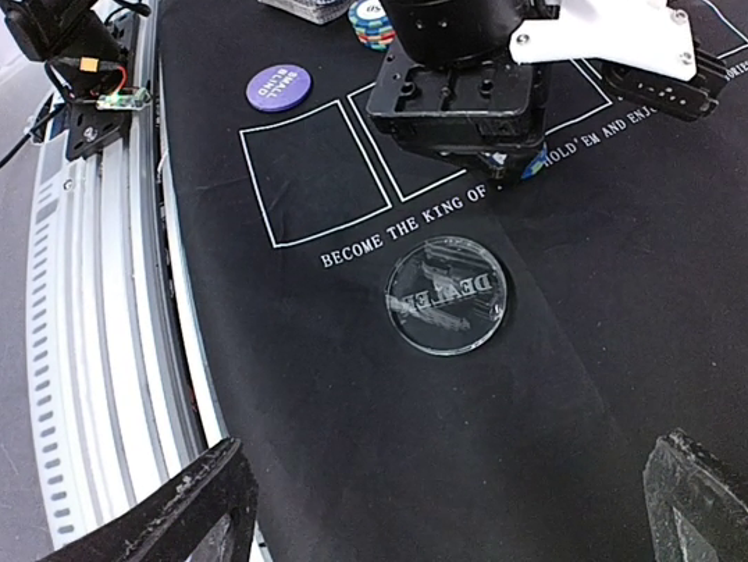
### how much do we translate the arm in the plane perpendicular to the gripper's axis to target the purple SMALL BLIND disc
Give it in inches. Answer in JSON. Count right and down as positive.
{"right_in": -4.5, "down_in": -1.7}

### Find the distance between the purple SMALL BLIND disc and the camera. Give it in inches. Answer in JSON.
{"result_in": 12.2}

